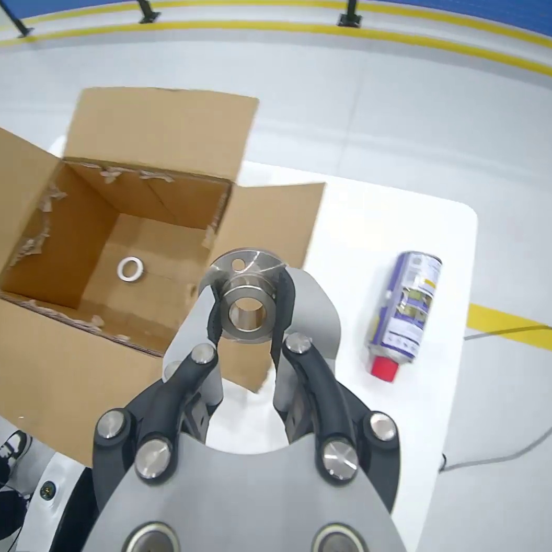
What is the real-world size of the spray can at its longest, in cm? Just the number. 19.6
